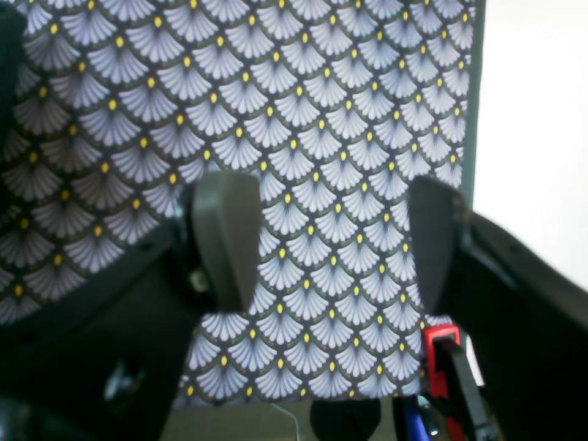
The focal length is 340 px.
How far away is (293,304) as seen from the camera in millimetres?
248

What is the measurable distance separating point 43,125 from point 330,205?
18.6cm

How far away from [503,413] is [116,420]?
79 millimetres

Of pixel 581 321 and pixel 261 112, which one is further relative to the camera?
pixel 261 112

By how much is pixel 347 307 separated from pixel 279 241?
0.241ft

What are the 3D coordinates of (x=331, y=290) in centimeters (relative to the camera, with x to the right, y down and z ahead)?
(2.9, 5.3, 25.3)

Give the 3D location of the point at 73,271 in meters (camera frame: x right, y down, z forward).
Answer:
(-0.134, 0.031, 0.222)

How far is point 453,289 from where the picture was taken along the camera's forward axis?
0.084 meters

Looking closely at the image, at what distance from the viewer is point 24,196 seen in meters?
0.218

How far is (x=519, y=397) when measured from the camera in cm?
6.4

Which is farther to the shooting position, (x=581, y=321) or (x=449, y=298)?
(x=449, y=298)

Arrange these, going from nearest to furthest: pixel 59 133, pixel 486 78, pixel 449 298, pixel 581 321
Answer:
pixel 581 321, pixel 449 298, pixel 59 133, pixel 486 78

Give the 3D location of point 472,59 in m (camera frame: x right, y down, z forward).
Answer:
(0.152, -0.137, 0.269)

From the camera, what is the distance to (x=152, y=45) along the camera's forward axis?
230 mm

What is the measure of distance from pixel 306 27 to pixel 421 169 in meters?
0.138

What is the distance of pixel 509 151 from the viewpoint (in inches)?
10.89

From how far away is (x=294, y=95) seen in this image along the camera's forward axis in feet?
0.813

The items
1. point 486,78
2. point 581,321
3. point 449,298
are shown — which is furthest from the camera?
point 486,78

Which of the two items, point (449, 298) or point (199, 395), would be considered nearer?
point (449, 298)

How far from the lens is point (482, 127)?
27.1cm

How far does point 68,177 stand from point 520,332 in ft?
0.808

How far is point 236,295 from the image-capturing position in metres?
0.092

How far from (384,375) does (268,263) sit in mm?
129
